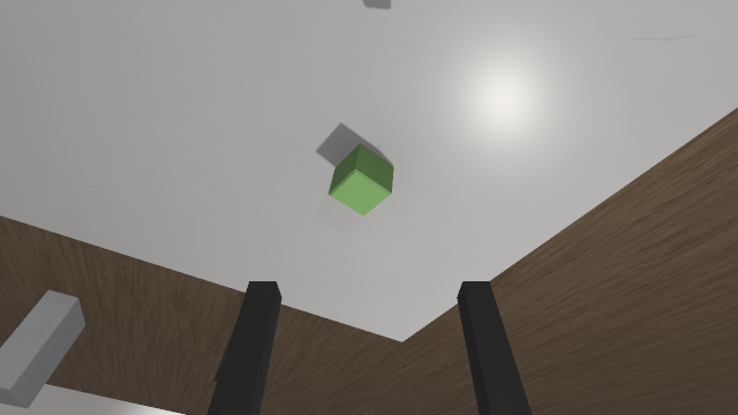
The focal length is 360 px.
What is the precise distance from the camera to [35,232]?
5.199ft

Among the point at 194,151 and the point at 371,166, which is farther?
the point at 194,151

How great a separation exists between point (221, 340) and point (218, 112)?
7.758ft

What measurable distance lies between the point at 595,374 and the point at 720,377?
60.8 centimetres

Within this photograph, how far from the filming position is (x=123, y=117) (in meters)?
0.229

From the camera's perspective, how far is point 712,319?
155.0cm

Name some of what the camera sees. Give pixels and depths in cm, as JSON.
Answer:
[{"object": "cube", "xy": [362, 180], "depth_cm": 21.0}]

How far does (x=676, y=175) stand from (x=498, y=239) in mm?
1111

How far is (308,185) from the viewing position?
0.256m

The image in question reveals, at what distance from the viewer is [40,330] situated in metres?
1.848

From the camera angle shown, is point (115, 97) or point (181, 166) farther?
point (181, 166)

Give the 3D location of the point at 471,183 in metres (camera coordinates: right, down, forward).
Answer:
(0.069, -0.016, 0.240)

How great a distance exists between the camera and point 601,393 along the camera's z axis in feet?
7.380

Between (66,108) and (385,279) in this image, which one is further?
(385,279)

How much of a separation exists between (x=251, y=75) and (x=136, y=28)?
61 millimetres

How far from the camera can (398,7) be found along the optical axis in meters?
0.168

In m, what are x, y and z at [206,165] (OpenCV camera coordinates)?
(-0.114, -0.030, 0.252)

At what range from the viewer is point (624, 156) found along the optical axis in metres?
0.213
